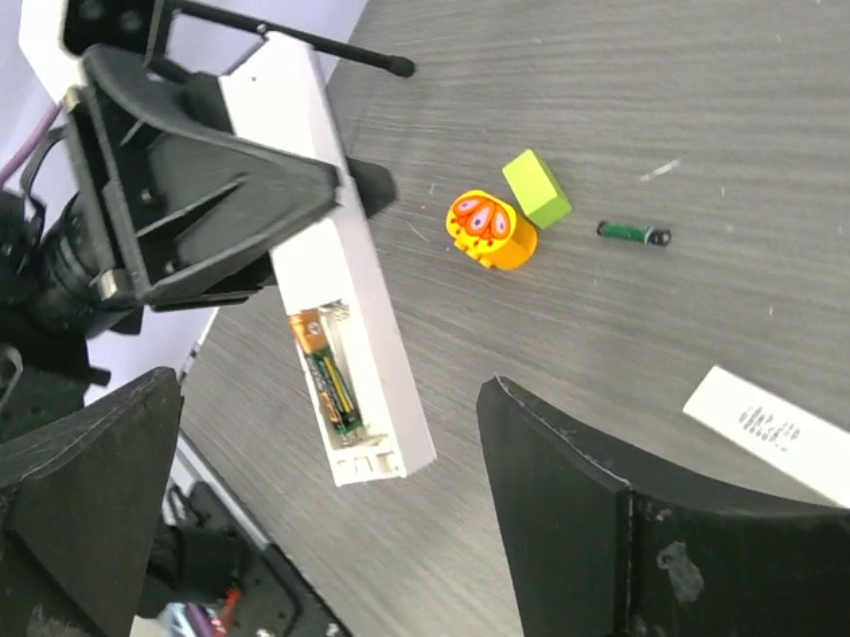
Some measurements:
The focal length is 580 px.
Prompt: Forward distance along the gripper's axis, fingertips to the orange toy at (494,230)? In m, please. Leave out the unit.
Response: 0.225

Prompt: How far should the hand move laterally to line up with the orange toy at (494,230)? In m, please. Leave out the unit. Count right as positive.
Response: 0.110

